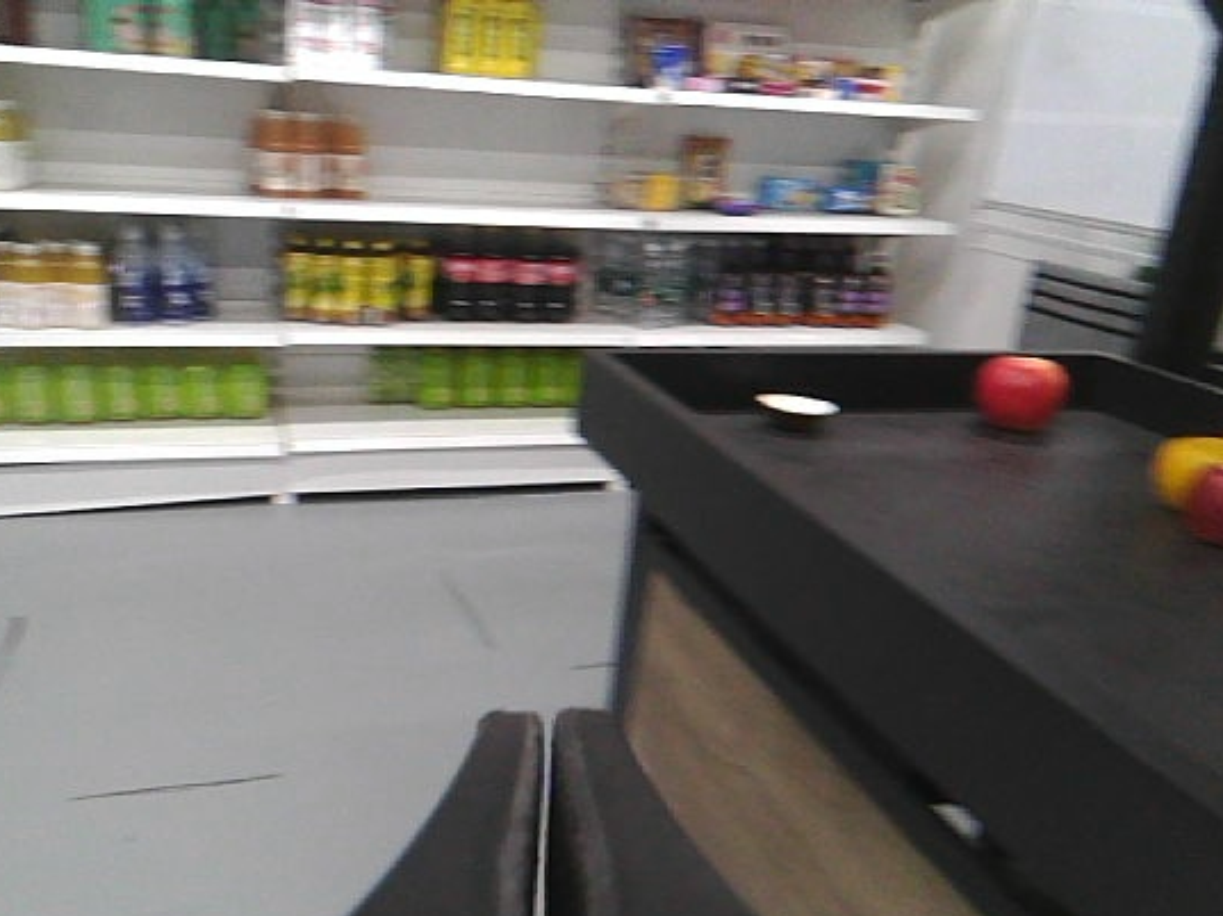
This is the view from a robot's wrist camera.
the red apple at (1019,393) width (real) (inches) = 4.1
